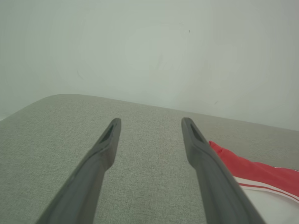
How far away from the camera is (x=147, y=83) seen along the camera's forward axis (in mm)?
613

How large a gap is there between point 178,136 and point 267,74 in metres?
0.510

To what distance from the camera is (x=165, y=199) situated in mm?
200

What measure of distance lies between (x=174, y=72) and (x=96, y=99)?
31.2cm

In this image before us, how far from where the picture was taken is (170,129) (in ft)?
1.149

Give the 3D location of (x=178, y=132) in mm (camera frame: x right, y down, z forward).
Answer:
(67, 46, 343)

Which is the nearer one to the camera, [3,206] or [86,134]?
[3,206]

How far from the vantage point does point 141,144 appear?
0.941 ft

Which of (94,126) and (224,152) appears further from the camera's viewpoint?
(94,126)

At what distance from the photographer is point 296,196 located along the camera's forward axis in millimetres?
201

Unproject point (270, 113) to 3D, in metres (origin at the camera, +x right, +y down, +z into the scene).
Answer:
(0.527, 0.007, 0.639)

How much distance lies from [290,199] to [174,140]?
7.87 inches

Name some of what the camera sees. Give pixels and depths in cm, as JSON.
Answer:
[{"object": "garment", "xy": [292, 183], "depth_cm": 22.0}, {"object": "pale wall", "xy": [149, 46], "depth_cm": 55.8}]

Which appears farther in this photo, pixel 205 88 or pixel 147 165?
pixel 205 88

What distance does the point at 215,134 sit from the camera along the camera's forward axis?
36.0 cm

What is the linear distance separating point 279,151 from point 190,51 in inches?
16.41

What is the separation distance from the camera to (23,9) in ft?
1.677

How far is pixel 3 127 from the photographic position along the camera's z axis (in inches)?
11.65
